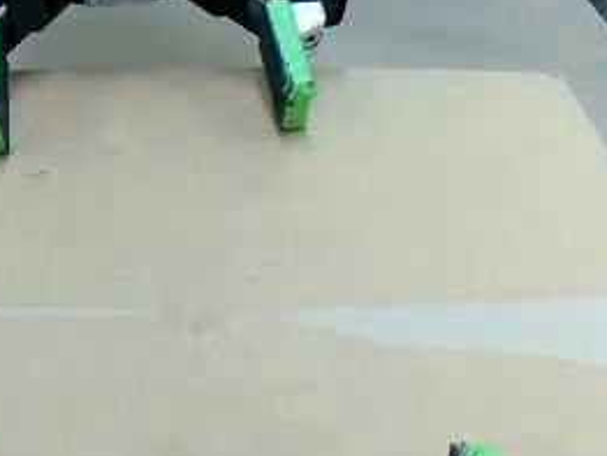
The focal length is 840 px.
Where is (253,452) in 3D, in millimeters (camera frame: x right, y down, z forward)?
(-9, 43, 157)

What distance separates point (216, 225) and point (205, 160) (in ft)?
0.09

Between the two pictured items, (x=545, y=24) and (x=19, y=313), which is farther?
(x=545, y=24)

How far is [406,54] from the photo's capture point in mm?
524

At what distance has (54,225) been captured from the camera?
0.20 metres

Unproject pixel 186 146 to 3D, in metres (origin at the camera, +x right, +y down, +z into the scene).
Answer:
(-0.033, -0.023, 0.237)

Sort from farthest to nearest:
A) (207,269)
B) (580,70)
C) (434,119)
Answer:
(580,70), (434,119), (207,269)

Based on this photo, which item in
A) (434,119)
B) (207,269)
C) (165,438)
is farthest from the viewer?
(434,119)

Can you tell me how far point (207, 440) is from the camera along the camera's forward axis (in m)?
0.16

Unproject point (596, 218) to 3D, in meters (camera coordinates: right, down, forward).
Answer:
(0.082, -0.002, 0.226)

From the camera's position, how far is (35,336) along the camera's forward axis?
0.575 feet

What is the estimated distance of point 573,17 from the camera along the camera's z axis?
0.60 metres

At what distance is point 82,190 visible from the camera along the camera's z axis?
21.7 centimetres

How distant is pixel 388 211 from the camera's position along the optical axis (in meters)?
0.22

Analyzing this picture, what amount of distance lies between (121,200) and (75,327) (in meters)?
0.05

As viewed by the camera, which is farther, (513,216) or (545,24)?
(545,24)

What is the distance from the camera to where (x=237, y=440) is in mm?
159

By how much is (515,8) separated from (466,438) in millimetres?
494

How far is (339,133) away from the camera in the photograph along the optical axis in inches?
9.72

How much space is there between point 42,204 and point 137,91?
0.07 metres

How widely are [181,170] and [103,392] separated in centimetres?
7.9

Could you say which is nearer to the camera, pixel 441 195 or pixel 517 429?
pixel 517 429
